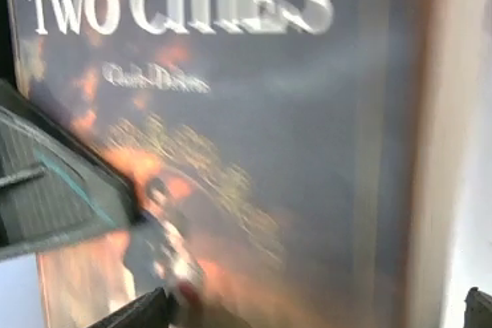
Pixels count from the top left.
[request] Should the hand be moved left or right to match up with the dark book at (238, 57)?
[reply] left
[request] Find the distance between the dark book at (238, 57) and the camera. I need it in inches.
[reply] 4.7
